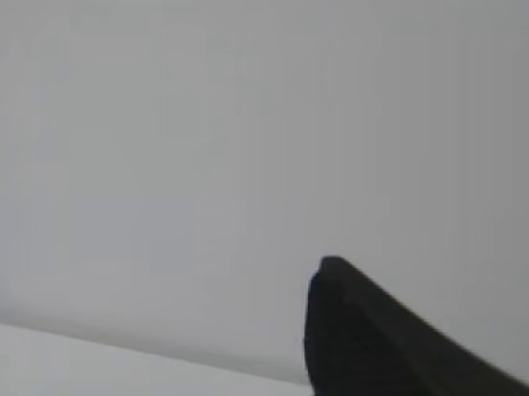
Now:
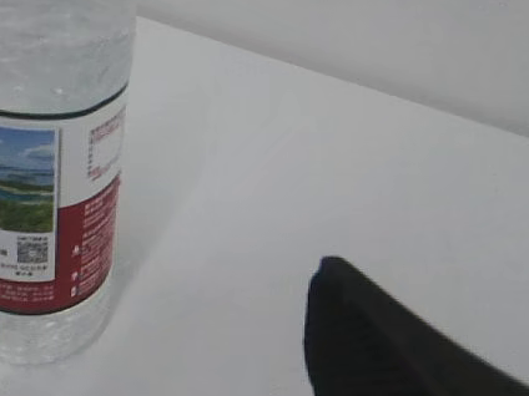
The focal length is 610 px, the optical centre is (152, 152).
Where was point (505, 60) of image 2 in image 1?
[194, 299]
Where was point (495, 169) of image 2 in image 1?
out of view
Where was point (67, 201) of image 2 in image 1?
out of view
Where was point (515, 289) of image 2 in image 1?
out of view
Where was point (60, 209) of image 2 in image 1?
out of view
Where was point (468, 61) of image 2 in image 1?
[163, 303]
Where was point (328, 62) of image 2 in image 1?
[34, 316]
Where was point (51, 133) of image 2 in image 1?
out of view
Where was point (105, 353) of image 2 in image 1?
out of view
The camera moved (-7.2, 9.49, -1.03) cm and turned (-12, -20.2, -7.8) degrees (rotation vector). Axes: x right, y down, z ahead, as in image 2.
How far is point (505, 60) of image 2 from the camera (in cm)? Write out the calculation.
Same point in image 1: (194, 299)
Lens distortion: small
Without the rotation = (194, 299) rotated by (12, 20.2, 7.8) degrees = (407, 194)
Disparity in y = 194 - 60 = 134 px
Pixels from centre = 194 - 152 = 42 px
Depth = (focal length × move down - pixels from centre × move ahead) / disparity = (610 × 9.49 - 42 × (-1.03)) / 134 = (5788.9 - (-43.26)) / 134 = 5832.16 / 134 = 43.5 cm
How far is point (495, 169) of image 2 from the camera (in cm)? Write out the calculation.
Same point in image 1: out of view, so can't triangulate
Depth ≈ 39.9 cm
